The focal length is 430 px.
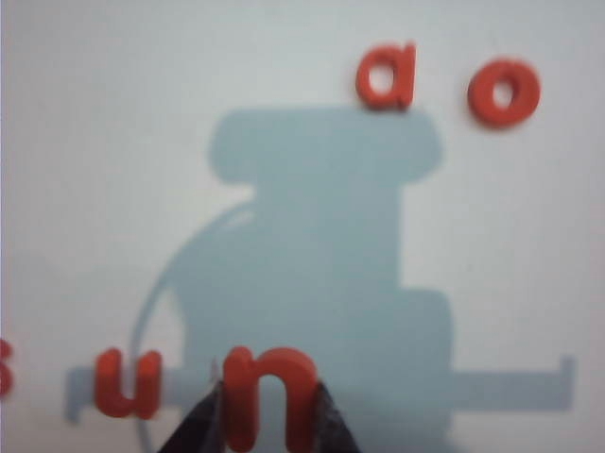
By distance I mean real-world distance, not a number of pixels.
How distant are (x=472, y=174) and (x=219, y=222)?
94 mm

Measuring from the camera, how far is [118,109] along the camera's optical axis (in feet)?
0.525

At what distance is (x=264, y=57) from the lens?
0.159 m

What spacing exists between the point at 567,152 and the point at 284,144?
0.338 ft

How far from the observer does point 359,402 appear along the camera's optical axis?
0.516 ft

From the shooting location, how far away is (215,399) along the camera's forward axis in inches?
3.45

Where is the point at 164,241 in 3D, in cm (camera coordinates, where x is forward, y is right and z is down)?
(15.9, -5.3, 0.6)

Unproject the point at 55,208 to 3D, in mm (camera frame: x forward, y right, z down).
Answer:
(160, -94, -6)

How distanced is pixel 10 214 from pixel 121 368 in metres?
0.071

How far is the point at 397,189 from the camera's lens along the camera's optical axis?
0.158 meters

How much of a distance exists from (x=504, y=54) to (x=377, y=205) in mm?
72

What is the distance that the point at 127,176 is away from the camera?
16.0 centimetres

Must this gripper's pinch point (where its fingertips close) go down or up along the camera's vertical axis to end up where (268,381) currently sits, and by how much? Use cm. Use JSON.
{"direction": "down", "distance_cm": 2.0}

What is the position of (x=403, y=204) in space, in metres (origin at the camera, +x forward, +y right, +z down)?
(0.158, 0.035, -0.008)

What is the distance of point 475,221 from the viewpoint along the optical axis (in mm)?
157

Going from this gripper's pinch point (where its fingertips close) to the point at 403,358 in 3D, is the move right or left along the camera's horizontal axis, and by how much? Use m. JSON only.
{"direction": "right", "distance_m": 0.044}

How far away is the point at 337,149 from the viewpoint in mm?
158

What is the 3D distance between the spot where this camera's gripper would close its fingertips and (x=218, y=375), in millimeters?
70

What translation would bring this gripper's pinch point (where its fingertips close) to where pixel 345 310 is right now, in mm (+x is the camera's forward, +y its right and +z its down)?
(62, 23, -6)

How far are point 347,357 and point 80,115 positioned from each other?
0.437 ft

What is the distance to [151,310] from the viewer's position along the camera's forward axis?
0.159 m
